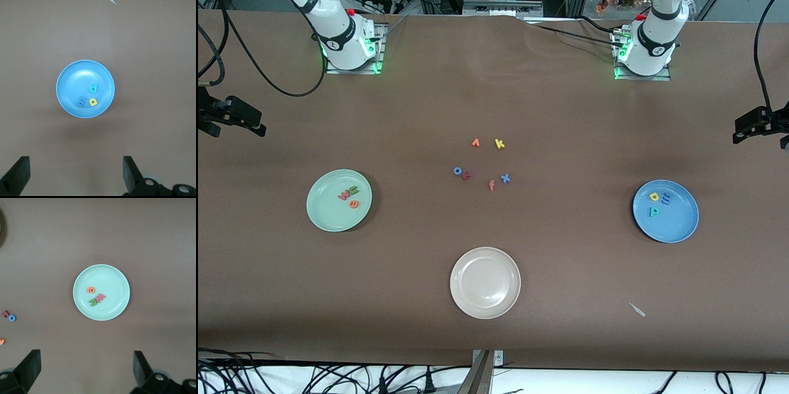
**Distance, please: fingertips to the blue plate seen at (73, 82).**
407 millimetres

